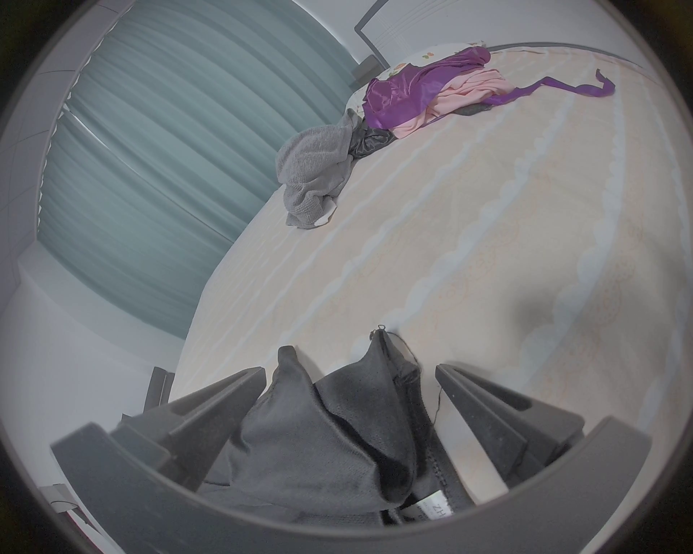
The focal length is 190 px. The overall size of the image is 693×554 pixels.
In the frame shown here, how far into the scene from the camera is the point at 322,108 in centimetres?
106.5

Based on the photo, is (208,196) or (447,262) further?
(208,196)

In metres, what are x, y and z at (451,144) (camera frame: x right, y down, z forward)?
(0.129, -0.162, 0.180)

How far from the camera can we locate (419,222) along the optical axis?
0.16 meters

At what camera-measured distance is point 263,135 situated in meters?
1.05

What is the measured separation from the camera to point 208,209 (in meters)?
1.22

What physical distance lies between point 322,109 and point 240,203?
3.074 ft

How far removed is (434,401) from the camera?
0.08 metres

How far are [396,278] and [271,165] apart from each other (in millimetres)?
1463

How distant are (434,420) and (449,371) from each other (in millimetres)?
30

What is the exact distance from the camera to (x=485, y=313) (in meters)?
0.09

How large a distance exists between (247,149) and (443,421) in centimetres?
159.5

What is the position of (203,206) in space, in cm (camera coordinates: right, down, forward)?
(-111.2, -55.6, 118.5)

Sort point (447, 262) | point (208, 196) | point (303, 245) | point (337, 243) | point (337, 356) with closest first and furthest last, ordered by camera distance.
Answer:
1. point (447, 262)
2. point (337, 356)
3. point (337, 243)
4. point (303, 245)
5. point (208, 196)

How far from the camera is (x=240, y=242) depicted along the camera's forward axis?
2.951 ft

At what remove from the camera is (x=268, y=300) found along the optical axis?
27.6 cm

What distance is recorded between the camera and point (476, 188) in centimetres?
12.9

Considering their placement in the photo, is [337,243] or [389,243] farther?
[337,243]

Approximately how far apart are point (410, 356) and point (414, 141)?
0.30 metres

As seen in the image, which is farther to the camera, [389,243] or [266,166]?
[266,166]

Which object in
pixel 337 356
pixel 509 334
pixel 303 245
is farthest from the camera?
pixel 303 245

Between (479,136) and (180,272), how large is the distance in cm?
212.9

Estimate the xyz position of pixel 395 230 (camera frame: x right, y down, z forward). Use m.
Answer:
(0.047, -0.045, 0.170)
